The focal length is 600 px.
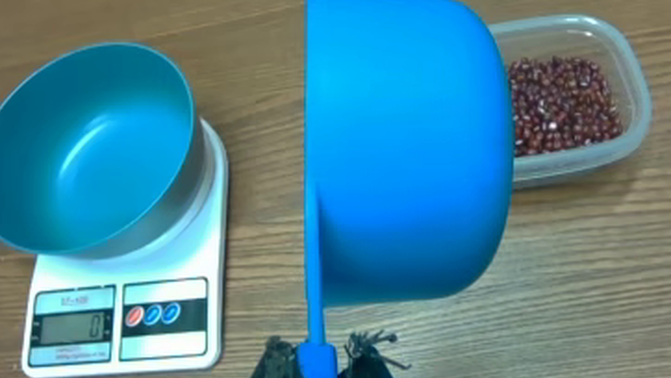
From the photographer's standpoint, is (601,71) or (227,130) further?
(227,130)

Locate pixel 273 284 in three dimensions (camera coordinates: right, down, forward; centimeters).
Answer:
(-4.6, 7.1, 45.5)

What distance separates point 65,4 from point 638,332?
61.6 centimetres

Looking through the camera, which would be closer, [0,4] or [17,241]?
[17,241]

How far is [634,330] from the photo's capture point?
39.3 cm

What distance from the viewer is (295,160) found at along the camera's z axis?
49.7 centimetres

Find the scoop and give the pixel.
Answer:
[408,149]

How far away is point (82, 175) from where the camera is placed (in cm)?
48.6

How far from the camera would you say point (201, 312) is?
1.435ft

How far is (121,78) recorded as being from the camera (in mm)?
471

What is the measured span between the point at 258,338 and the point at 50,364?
154 mm

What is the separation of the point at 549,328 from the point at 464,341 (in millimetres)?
57

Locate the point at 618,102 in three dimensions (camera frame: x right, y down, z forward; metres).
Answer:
(0.195, -0.060, 0.410)

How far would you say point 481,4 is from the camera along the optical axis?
0.529 m

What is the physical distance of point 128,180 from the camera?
47.5 centimetres

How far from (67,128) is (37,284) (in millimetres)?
124

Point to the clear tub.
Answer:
(640,104)

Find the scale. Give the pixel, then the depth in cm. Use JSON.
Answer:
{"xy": [125, 323], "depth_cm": 44.6}

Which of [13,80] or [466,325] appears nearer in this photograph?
[466,325]

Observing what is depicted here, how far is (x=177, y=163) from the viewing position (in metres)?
0.468
